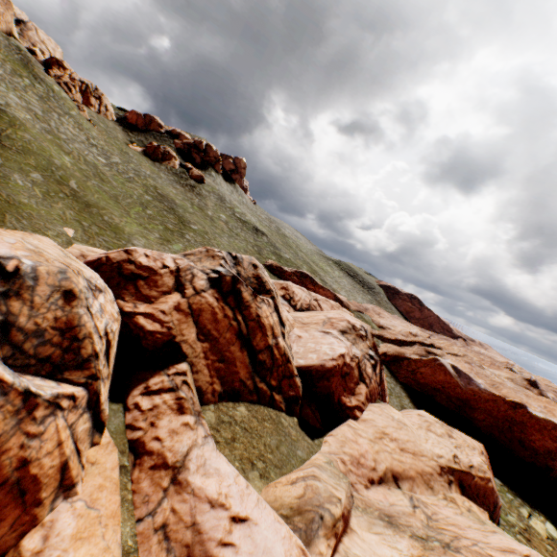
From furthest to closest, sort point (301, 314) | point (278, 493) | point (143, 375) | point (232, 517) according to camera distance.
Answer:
point (301, 314), point (143, 375), point (278, 493), point (232, 517)

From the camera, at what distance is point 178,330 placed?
18229 mm

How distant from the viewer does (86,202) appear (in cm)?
2873

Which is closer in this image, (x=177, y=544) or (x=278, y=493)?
(x=177, y=544)

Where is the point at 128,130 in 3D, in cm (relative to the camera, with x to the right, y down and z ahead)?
(-3075, -3043, 6230)

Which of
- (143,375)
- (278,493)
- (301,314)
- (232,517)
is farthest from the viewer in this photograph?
(301,314)

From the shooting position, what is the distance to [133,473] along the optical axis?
43.1 ft

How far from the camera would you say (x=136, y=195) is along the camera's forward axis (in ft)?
129

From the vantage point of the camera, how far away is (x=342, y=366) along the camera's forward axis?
84.5 feet

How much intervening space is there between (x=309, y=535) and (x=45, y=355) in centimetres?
1261

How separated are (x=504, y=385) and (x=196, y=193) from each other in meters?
59.5

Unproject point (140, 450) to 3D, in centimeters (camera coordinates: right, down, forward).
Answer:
(-607, 759, 1387)

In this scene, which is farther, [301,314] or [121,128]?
[121,128]

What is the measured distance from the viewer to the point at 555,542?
29235mm

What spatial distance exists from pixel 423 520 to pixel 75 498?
18.3 meters

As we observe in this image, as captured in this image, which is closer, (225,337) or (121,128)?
(225,337)

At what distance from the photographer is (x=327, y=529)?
13735 mm

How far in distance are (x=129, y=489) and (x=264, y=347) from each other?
1157 centimetres

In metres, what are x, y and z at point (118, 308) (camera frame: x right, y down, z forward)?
(-9.09, 1.70, 17.64)

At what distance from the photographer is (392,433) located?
24.5 m

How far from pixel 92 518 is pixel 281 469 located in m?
9.82

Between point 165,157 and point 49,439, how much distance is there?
58.0 meters

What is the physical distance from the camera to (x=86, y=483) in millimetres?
11566
